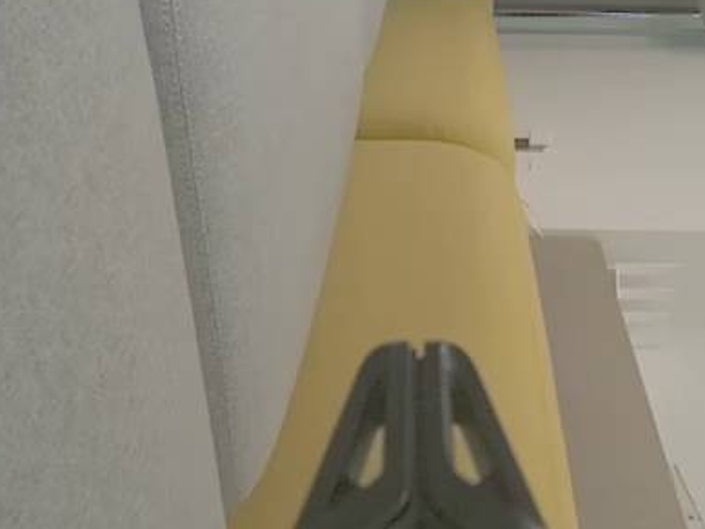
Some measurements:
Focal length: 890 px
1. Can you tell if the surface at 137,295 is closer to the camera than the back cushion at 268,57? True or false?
true
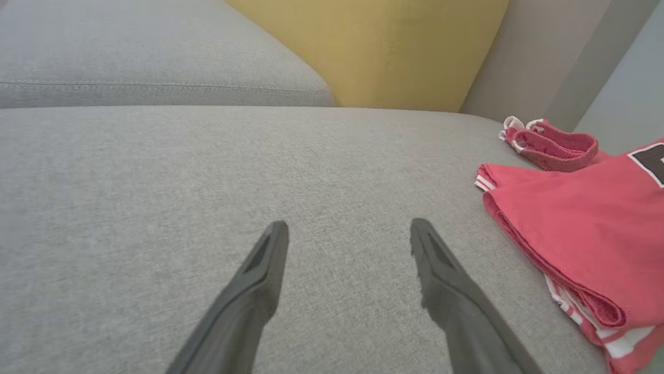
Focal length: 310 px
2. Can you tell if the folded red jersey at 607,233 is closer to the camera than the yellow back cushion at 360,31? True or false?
true
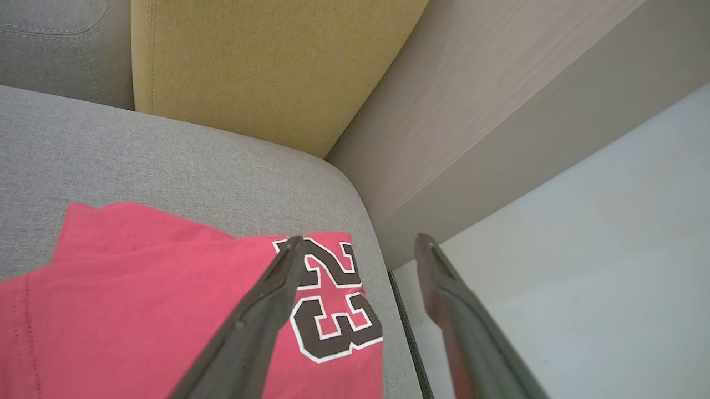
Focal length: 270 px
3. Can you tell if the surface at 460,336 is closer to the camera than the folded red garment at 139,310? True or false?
true
